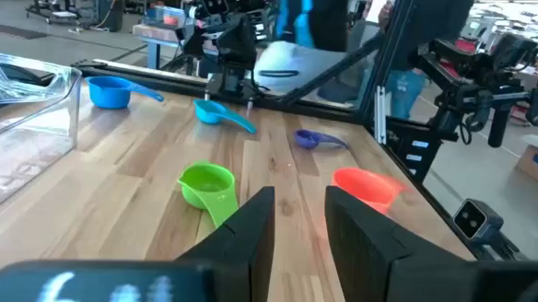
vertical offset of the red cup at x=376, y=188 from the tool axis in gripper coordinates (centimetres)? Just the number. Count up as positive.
-13.4
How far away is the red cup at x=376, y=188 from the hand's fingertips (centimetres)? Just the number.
32.5
